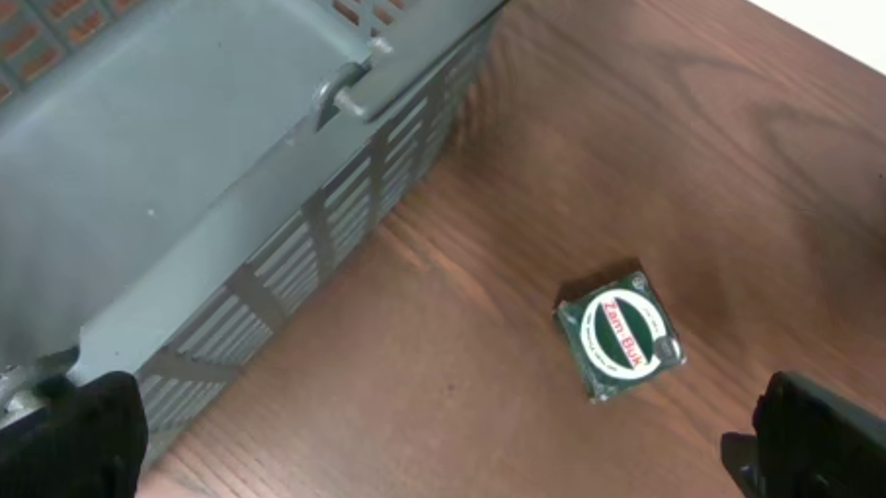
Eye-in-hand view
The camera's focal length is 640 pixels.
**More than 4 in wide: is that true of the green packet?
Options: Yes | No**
No

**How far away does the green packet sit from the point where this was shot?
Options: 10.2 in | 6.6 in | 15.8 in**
15.8 in

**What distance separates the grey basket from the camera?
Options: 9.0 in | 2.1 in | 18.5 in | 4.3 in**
18.5 in

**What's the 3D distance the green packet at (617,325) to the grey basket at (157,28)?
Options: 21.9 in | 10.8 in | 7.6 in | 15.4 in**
15.4 in

